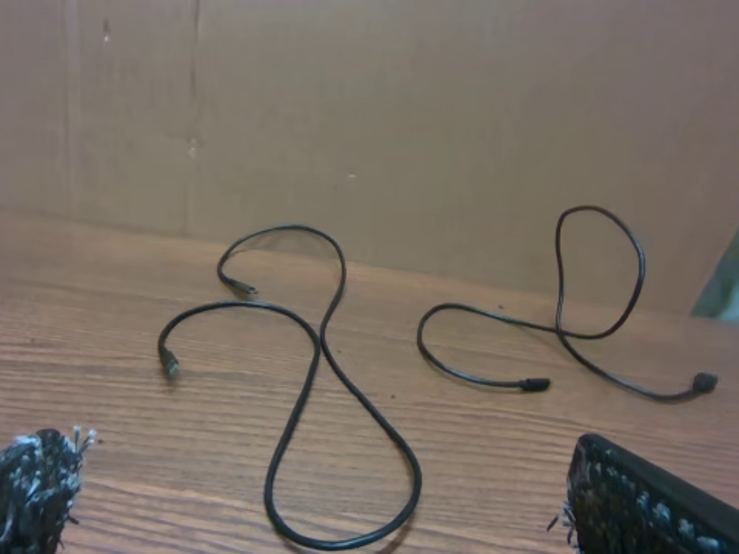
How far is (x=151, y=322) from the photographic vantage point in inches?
17.27

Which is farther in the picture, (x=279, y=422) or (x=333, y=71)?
(x=333, y=71)

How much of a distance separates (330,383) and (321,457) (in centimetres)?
8.0

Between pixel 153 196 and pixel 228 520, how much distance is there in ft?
1.443

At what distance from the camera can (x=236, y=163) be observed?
585 millimetres

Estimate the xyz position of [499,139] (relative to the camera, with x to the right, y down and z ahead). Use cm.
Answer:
(14.7, -15.8, 58.3)

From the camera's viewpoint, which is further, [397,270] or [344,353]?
[397,270]

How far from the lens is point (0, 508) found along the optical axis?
69 mm

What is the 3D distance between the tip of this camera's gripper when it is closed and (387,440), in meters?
0.282

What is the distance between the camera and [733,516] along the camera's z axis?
0.222 feet

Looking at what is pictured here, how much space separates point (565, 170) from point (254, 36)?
384mm

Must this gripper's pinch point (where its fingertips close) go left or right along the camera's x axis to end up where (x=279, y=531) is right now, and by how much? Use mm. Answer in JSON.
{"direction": "left", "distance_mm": 43}

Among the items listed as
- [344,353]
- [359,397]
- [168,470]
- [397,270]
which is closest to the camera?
[168,470]

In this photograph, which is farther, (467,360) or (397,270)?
(397,270)

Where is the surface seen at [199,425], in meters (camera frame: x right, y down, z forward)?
(-0.119, 0.104, 0.340)

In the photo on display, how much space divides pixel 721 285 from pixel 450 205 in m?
0.367

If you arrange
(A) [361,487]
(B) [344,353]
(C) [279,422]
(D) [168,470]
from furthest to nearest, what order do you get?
1. (B) [344,353]
2. (C) [279,422]
3. (A) [361,487]
4. (D) [168,470]

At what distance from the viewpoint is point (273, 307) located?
0.499m

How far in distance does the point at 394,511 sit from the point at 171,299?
0.298 metres

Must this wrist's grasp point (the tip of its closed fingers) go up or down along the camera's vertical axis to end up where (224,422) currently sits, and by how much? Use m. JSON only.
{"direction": "down", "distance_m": 0.069}

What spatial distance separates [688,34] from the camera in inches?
21.40

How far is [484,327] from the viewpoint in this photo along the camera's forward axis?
54.8cm

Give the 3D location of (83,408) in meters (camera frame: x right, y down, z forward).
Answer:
(-0.198, 0.092, 0.331)

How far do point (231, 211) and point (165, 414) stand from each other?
322 millimetres

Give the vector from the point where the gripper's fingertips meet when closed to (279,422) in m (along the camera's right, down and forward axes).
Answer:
(-0.058, 0.071, 0.264)

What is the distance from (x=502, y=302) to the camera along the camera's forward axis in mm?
613

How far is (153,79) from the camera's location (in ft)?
1.780
